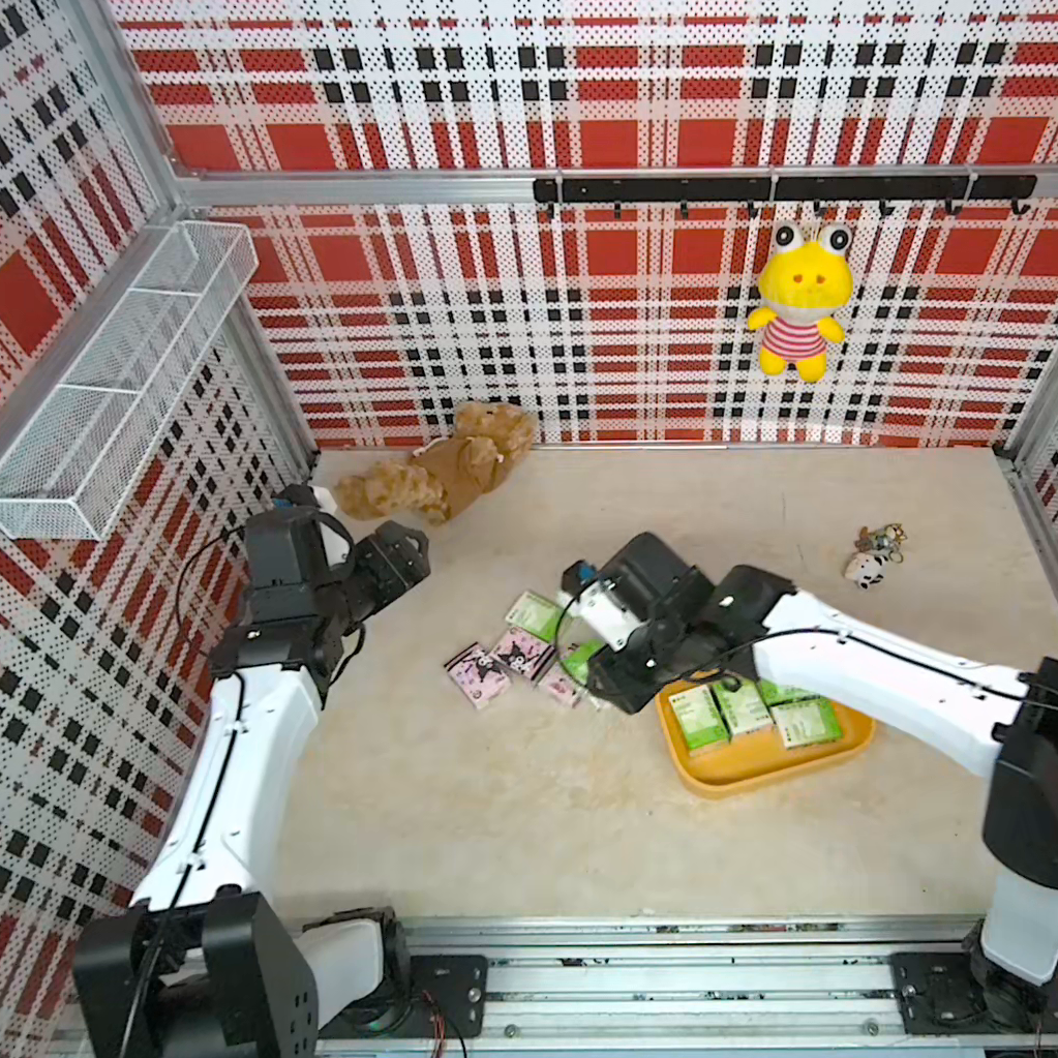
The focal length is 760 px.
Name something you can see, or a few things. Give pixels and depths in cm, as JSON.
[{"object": "brown teddy bear plush", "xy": [436, 479], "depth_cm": 107.4}, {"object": "black hook rail", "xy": [885, 188], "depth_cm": 90.5}, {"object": "fox figure keychain", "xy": [889, 539], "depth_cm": 110.3}, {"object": "white wire mesh basket", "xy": [63, 477], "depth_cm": 69.4}, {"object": "white black cow plush", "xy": [865, 570], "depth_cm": 106.1}, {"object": "yellow frog plush striped shirt", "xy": [808, 278], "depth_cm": 92.5}]
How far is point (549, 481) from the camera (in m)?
1.214
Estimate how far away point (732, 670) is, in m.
0.600
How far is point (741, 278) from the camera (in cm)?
105.0
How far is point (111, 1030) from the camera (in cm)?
39.0
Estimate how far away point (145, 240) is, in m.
0.863
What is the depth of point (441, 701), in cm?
95.8
